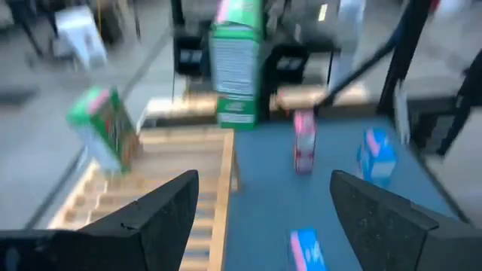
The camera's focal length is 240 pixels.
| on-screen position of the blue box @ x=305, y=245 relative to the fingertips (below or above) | Below |
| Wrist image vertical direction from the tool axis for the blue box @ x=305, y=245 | Down |
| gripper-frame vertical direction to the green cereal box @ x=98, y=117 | Down |
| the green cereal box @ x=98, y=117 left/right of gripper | Left |
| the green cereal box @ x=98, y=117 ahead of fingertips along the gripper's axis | 232 millimeters |
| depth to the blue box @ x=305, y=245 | 325 millimeters |
